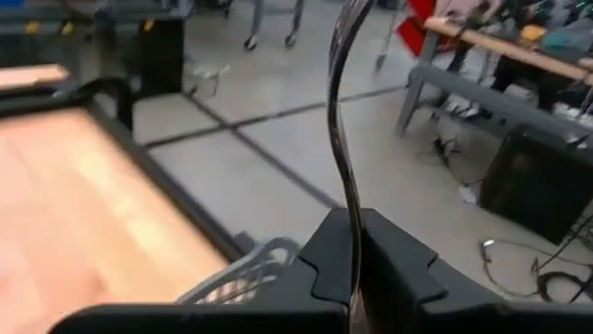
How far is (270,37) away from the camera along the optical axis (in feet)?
13.841

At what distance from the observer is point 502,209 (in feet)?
7.268

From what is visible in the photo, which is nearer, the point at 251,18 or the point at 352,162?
the point at 352,162

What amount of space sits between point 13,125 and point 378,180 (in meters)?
1.934

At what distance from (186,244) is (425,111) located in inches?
121.14

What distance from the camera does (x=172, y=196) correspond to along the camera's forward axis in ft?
1.648

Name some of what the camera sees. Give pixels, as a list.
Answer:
- shaft (349, 196)

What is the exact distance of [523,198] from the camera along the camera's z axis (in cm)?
211.8

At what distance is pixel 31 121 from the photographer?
23.48 inches

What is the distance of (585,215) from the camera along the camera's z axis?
7.402 feet

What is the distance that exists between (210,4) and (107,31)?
8.360 ft

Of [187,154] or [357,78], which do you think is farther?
[357,78]

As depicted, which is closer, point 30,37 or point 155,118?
point 30,37

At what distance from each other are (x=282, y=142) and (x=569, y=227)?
1.692 metres

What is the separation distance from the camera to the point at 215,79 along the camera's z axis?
9.932ft

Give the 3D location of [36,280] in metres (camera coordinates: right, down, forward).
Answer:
(-0.248, 0.108, 0.381)

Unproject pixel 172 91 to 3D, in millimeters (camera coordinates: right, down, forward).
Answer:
(-861, -525, 2722)

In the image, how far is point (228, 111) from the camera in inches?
104.43
